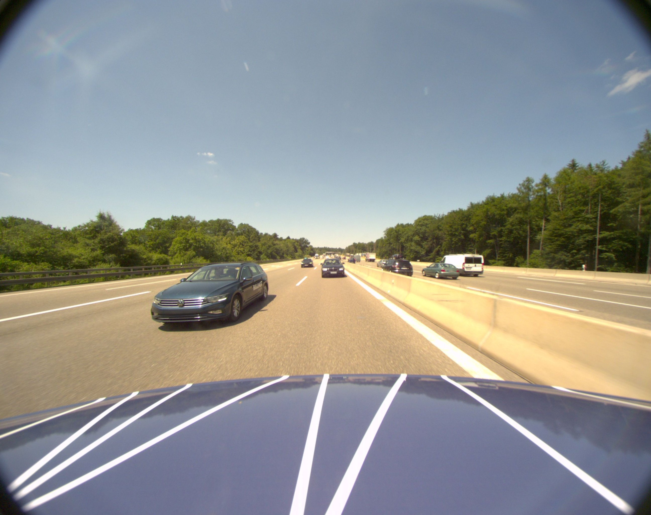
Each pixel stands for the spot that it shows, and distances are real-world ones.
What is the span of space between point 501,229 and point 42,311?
8756 cm

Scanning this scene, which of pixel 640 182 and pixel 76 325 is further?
pixel 640 182

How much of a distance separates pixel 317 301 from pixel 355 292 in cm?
237

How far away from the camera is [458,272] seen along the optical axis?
16512 millimetres

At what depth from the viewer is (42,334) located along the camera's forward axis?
552 centimetres

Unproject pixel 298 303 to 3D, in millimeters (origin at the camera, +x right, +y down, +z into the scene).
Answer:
(-1031, 1589, 8319)

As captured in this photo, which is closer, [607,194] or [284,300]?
[284,300]

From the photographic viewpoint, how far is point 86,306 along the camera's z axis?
9.00m

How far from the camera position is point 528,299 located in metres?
10.5

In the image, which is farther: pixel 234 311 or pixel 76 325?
pixel 76 325

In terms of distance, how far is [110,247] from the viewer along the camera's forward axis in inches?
1029

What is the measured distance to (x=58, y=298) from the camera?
11086 mm

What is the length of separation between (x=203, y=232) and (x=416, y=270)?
47.1m

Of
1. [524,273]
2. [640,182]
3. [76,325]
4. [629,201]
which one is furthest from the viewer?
[629,201]

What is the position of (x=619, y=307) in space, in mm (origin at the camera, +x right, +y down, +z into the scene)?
(11646, 1871, 9097)

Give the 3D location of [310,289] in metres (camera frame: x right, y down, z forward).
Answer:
(-0.84, 1.52, 11.71)

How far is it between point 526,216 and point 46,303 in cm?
7986

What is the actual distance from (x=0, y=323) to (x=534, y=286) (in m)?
25.4

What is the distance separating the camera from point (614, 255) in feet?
143

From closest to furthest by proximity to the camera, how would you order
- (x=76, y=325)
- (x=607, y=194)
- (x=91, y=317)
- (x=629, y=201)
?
1. (x=76, y=325)
2. (x=91, y=317)
3. (x=629, y=201)
4. (x=607, y=194)

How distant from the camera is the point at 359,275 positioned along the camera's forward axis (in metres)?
17.2

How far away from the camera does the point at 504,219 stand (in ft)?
221

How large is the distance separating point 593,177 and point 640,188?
29.5 ft
